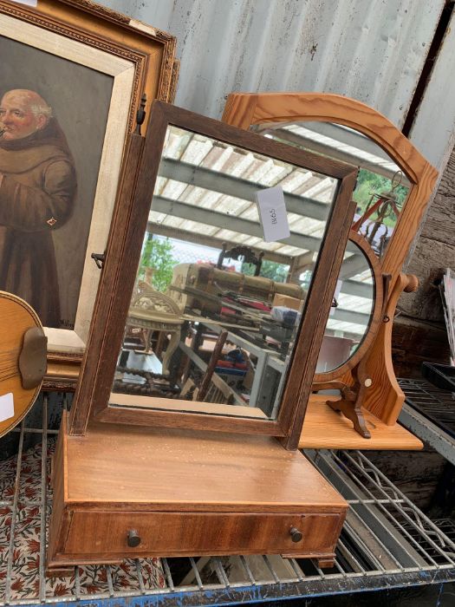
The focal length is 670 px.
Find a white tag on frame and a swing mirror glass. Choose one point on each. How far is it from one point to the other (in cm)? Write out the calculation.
White tag on frame: pixel (273, 213), depth ~ 97.6 cm
Swing mirror glass: pixel (221, 278), depth ~ 97.0 cm
Offset in the image plane ~ 12.1 cm
Depth offset = 97.6 - 97.0 = 0.6 cm
Straight-line distance = sqrt(offset in the image plane**2 + depth offset**2) = sqrt(12.1**2 + 0.6**2) = 12.1 cm
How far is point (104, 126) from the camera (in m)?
1.03
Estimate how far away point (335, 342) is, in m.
1.22
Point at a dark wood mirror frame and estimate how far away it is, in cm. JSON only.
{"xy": [128, 264], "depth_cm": 89.7}
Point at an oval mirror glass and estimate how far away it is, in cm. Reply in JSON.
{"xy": [347, 310], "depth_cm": 120.7}
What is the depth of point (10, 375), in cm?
91.0
